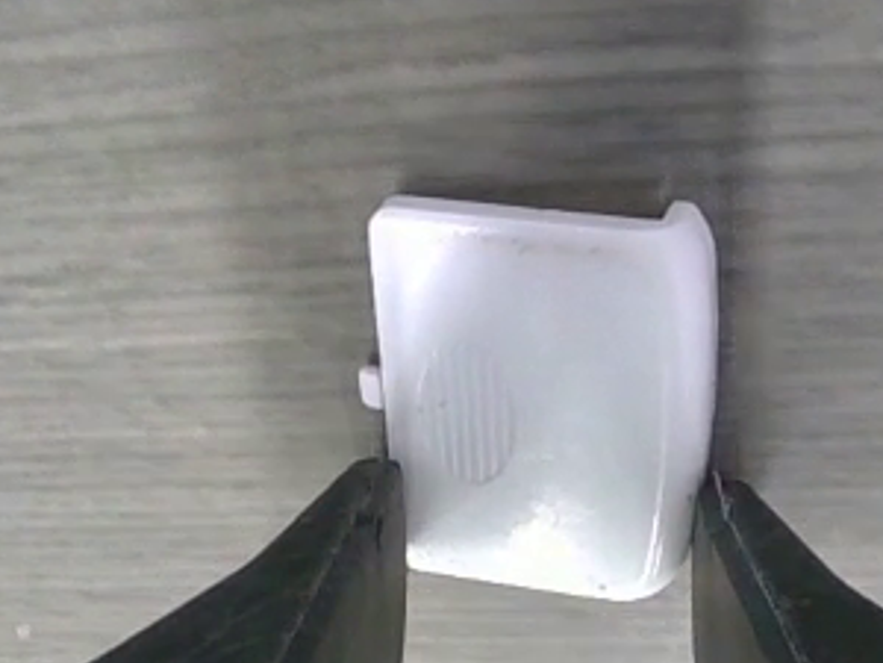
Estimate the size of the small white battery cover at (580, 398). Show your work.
Real size ≈ 4.0 cm
Endpoints: (360, 394), (713, 402)
Size in the image = √((713 − 360)² + (402 − 394)²) = 353 px
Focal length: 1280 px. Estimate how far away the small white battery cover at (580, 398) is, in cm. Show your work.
Depth = focal length × real size ÷ size in the image = 1280 × 4.0 ÷ 353 = 14.5 cm
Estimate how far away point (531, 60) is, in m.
0.12
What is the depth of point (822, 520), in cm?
15.2
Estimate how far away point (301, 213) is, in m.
0.14
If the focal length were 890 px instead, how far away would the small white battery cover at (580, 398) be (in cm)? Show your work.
Depth = focal length × real size ÷ size in the image = 890 × 4.0 ÷ 353 = 10.1 cm
